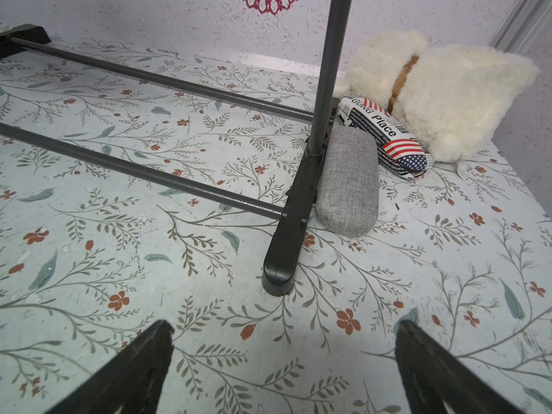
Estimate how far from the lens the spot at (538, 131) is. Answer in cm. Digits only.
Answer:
35.6
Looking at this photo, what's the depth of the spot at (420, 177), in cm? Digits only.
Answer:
30.3
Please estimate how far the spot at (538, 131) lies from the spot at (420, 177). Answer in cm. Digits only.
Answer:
24.7
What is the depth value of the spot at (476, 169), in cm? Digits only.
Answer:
32.5
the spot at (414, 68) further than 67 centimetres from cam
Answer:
no
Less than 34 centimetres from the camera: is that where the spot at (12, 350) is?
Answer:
yes
